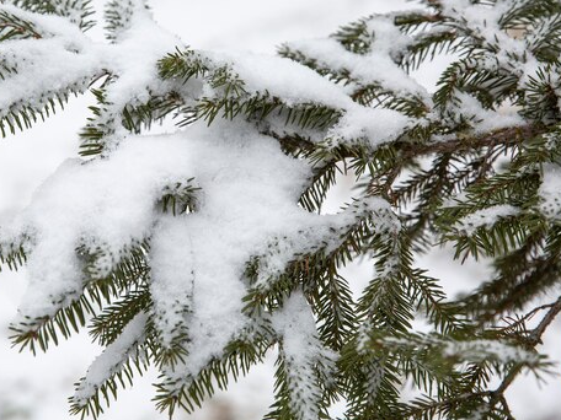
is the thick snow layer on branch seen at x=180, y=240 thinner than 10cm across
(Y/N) N.
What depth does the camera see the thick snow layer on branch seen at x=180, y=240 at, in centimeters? It's about 50.9cm away.
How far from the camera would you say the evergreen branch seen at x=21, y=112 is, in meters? It's about 0.535m away.
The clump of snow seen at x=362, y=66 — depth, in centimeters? I'd say 62.7cm.
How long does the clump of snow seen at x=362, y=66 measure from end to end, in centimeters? Around 12.0cm long.
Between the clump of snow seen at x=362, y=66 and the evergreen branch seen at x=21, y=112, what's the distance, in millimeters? roughly 272mm
